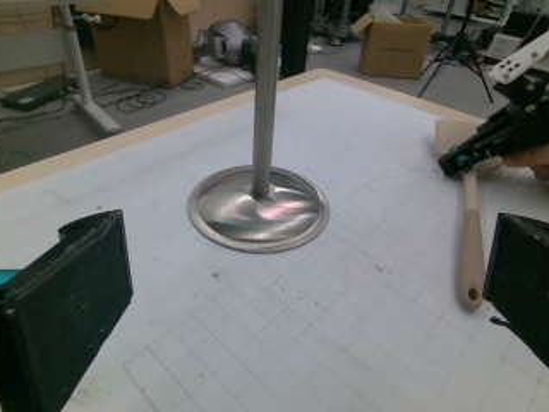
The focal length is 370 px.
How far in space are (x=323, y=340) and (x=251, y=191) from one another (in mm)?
188

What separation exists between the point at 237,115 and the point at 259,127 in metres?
0.245

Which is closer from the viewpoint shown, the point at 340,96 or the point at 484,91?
the point at 340,96

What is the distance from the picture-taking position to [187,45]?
2339 mm

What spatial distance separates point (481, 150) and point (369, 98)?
0.274 meters

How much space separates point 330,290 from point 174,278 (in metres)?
0.133

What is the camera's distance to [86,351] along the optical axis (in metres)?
0.068

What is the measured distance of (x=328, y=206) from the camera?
403mm

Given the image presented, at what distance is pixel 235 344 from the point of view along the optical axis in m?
0.271

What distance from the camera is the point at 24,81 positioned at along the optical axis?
2172 mm

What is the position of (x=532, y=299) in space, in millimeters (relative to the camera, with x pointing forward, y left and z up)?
(78, -54, -20)

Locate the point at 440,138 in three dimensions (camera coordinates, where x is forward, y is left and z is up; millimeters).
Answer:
(523, -232, 95)

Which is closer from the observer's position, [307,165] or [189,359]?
[189,359]

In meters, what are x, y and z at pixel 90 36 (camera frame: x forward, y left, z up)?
(2.358, 1.183, 1.085)

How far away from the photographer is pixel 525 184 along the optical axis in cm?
47.5

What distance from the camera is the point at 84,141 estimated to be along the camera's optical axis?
5.701 ft

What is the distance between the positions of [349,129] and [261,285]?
33.2cm

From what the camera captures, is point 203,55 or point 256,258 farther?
point 203,55

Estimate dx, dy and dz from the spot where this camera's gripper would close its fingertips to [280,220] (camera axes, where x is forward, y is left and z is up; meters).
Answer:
(0.263, 0.002, -0.007)

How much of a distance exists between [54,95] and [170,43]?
712mm

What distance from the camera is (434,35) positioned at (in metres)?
3.324

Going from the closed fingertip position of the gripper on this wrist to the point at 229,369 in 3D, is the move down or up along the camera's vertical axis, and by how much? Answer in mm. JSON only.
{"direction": "down", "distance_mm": 105}

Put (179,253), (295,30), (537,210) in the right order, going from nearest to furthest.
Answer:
(179,253) → (537,210) → (295,30)

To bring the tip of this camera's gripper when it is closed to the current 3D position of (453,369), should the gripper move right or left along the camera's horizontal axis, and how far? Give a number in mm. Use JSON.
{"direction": "right", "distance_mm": 120}

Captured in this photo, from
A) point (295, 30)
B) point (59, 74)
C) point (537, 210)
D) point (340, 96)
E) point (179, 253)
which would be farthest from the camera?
point (59, 74)

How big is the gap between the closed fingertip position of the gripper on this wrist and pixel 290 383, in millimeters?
177

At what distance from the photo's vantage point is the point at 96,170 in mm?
437
